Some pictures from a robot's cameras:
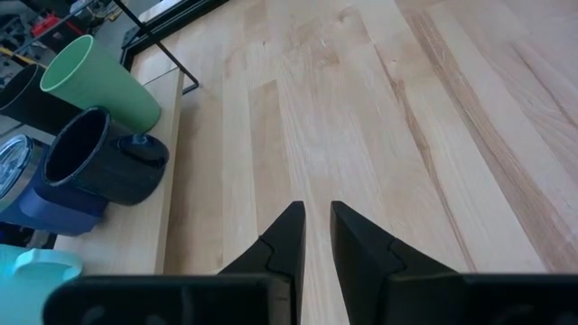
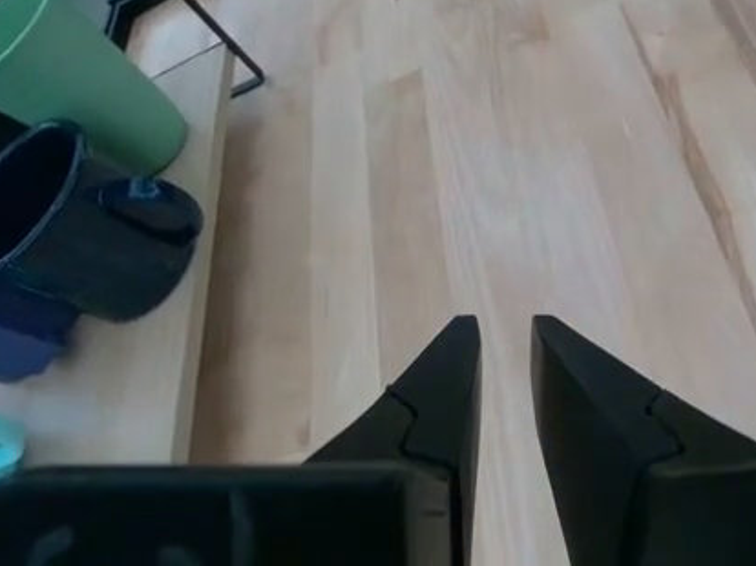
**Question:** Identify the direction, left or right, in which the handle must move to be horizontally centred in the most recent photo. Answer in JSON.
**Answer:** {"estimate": "right"}

